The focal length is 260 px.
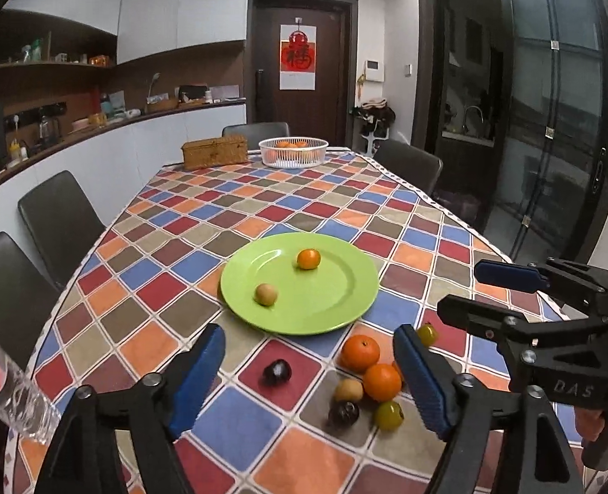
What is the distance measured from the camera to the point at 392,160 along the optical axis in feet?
2.94

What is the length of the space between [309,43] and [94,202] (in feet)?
7.04

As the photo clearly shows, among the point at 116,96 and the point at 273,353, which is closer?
the point at 273,353

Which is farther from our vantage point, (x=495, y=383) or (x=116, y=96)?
(x=116, y=96)

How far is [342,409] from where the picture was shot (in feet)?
0.63

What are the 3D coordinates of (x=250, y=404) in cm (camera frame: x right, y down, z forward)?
(-5.2, 15.2, 21.9)

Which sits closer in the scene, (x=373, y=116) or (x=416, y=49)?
(x=416, y=49)

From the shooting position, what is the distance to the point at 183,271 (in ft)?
1.29

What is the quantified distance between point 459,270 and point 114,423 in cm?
48.5

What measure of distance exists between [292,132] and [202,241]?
2.15 m

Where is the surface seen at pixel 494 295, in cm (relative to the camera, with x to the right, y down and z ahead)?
(31.3, 7.7, 34.6)

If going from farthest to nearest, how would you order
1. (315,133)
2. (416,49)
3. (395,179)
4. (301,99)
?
(315,133), (301,99), (416,49), (395,179)

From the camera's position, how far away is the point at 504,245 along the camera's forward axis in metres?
1.22

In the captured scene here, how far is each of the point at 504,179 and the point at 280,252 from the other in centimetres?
142.4

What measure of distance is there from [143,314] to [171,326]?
0.181ft

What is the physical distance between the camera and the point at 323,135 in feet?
7.90

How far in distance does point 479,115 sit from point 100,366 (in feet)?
11.36

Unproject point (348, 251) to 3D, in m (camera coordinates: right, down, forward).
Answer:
(0.070, 0.007, 0.414)

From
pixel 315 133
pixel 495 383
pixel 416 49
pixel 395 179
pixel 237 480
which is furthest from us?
pixel 315 133

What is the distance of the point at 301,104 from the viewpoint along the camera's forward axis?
2204mm

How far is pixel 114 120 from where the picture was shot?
1.50 meters

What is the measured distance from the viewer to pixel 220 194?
26.76 inches

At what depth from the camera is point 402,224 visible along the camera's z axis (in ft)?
1.77
